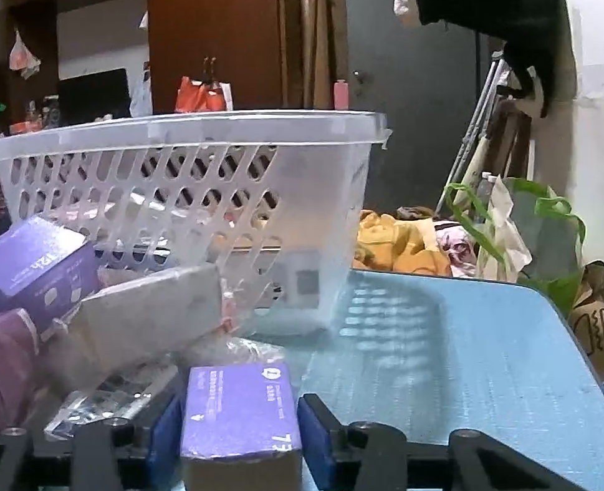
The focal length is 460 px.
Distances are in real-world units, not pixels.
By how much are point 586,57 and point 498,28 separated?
26.2 cm

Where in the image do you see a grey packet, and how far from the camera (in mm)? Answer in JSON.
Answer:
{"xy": [144, 313], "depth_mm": 173}

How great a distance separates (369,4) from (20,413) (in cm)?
281.8

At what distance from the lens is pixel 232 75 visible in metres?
2.43

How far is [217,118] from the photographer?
8.84 inches

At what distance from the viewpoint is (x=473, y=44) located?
2461mm

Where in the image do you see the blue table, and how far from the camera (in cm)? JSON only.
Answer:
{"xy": [463, 375], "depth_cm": 23.5}

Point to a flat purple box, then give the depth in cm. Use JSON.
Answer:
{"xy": [240, 413], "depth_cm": 11.5}

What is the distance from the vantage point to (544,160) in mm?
1339

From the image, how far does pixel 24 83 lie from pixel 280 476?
3571 mm

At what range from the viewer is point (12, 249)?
0.560 ft

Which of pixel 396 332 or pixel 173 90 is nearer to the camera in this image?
pixel 396 332

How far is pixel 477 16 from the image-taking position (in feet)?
3.69

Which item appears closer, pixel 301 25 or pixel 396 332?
pixel 396 332

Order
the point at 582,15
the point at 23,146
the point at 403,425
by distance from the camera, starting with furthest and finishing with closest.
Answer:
the point at 582,15, the point at 23,146, the point at 403,425

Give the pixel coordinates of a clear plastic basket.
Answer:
(181,145)

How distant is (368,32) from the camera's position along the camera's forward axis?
99.50 inches

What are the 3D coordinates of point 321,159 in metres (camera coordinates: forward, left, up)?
(0.235, -0.010, 0.044)

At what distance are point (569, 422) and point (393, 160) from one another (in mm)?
2647

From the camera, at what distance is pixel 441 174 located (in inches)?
106.24

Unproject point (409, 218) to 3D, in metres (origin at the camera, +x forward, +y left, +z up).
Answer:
(1.711, -0.402, 0.104)
